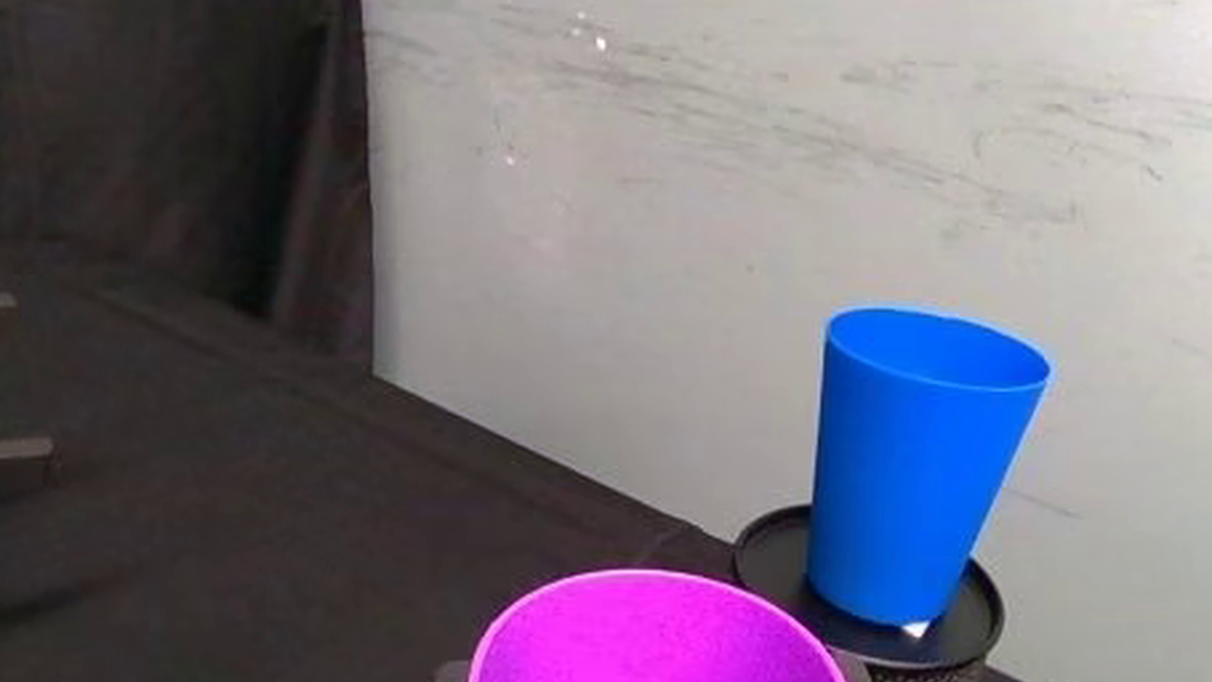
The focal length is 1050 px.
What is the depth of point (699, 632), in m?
0.16
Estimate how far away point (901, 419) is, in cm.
28.0
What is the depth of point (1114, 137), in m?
0.60
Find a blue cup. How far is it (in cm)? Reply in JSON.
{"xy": [928, 400], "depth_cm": 27.5}
